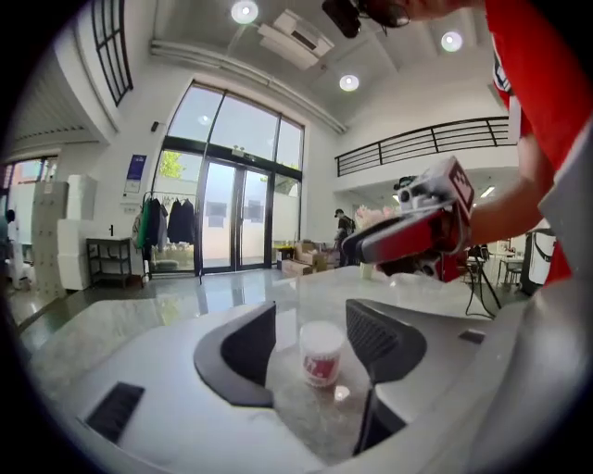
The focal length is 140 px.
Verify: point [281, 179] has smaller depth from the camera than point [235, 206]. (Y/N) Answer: N
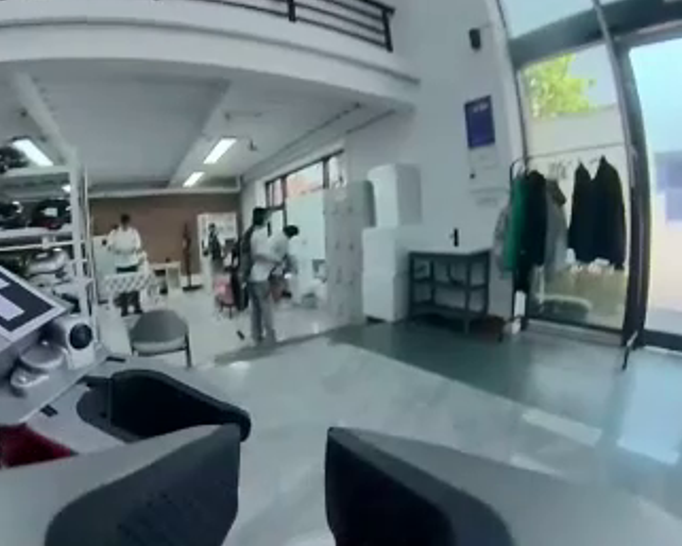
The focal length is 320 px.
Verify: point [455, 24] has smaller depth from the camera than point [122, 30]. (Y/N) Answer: N
